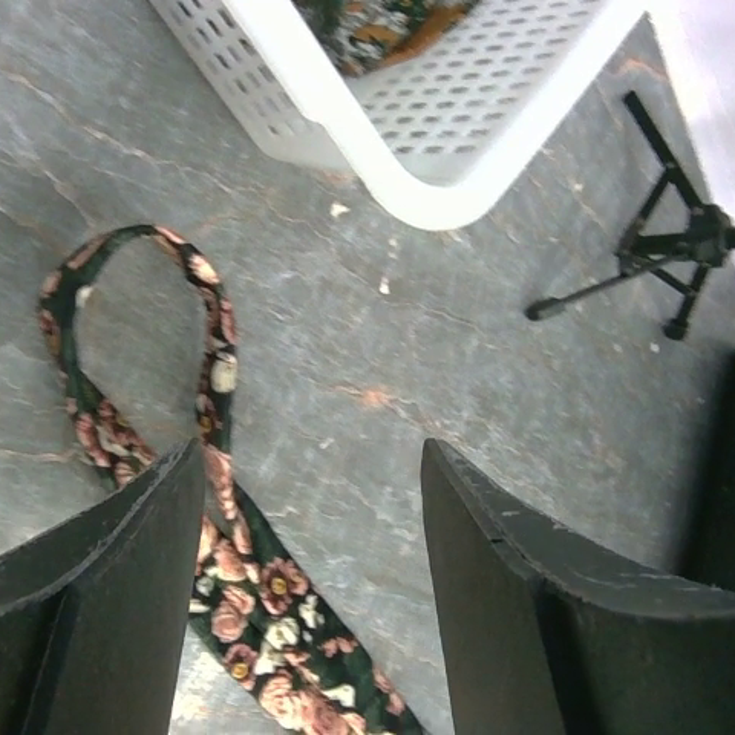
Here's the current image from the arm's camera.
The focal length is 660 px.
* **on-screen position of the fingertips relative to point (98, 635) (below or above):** above
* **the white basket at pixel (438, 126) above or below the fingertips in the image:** above
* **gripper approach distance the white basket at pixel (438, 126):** 15 centimeters
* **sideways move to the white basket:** right by 5 centimeters
